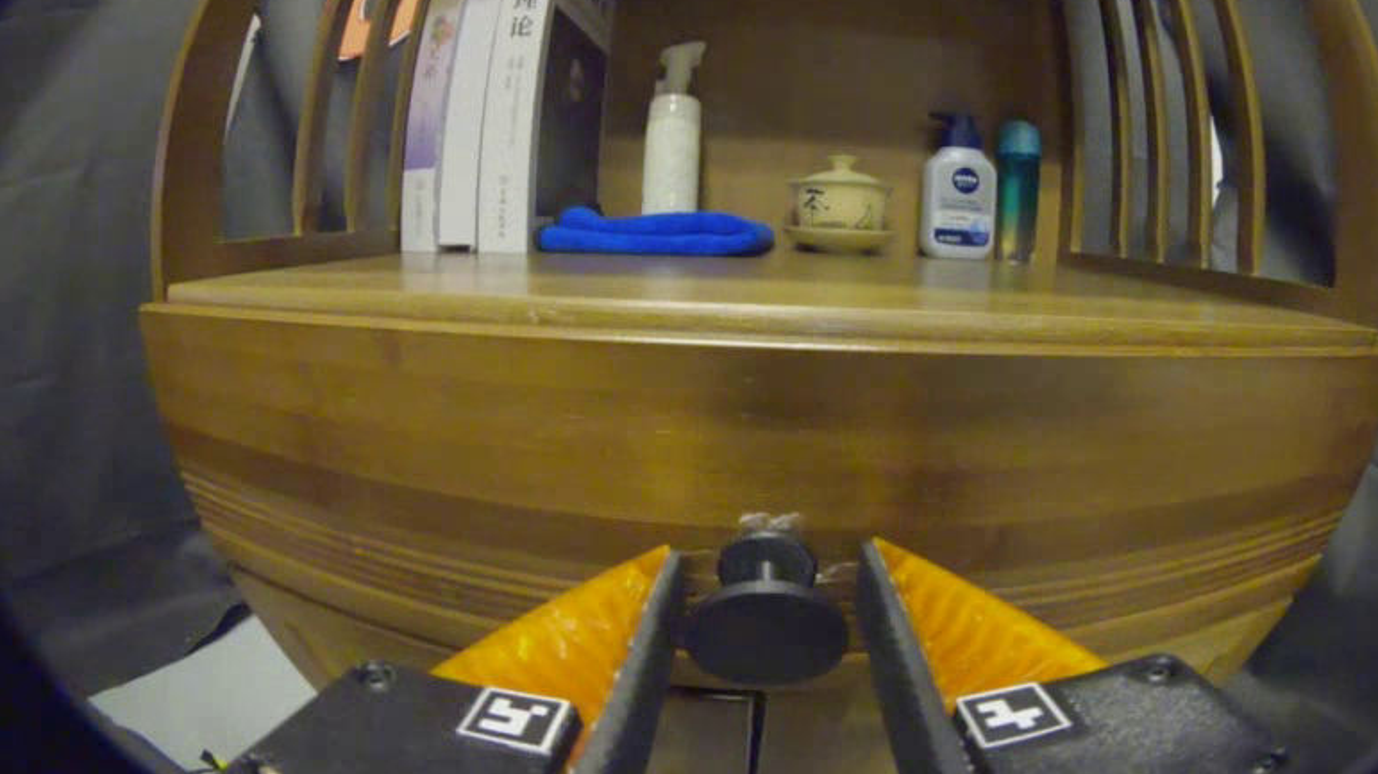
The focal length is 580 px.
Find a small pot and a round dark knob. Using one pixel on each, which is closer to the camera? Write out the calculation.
Small pot: at (839, 197), depth: about 40.0 cm
Round dark knob: at (767, 635), depth: about 11.4 cm
Compare the depths: 11.4 < 40.0
Closer to the camera: round dark knob
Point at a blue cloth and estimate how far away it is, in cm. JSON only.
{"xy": [585, 233], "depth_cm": 33.4}
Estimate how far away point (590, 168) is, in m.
0.446
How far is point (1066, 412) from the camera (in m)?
0.149
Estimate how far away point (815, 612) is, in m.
0.113
